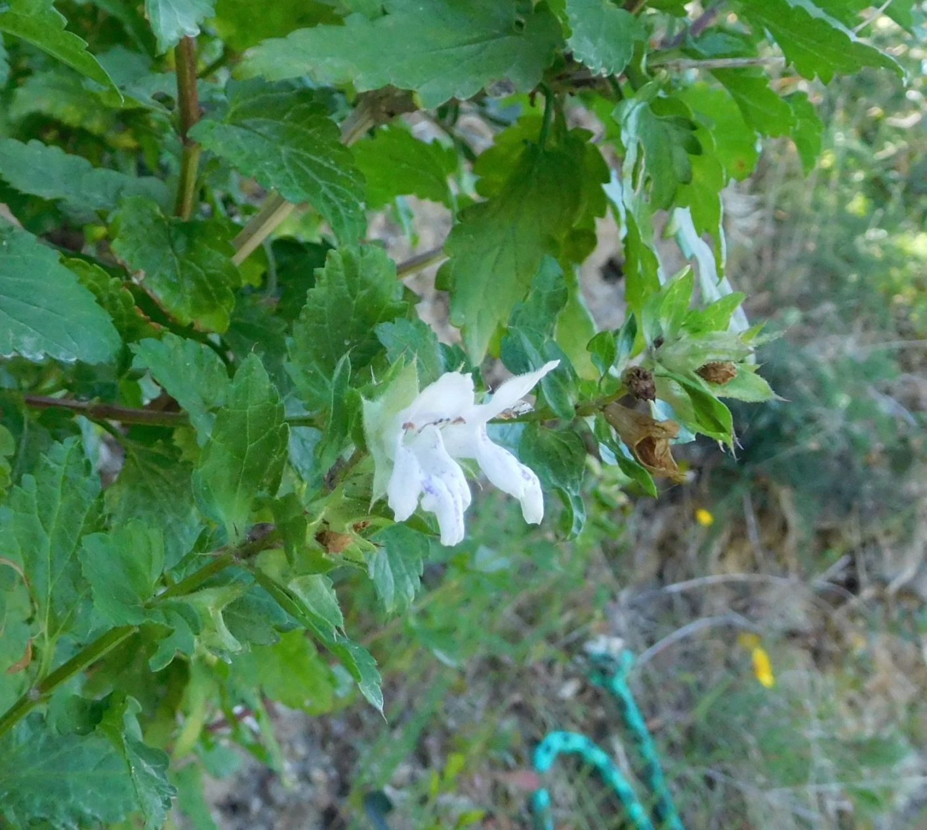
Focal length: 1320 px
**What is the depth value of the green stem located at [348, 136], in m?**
0.17

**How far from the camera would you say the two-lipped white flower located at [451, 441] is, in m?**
0.12

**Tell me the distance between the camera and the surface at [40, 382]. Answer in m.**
0.16

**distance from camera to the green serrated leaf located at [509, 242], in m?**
0.16

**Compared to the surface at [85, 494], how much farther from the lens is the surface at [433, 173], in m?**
0.04

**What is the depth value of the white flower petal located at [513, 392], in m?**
0.12

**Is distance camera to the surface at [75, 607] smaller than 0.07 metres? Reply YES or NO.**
NO

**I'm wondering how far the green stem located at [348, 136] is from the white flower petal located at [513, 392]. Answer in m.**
0.06

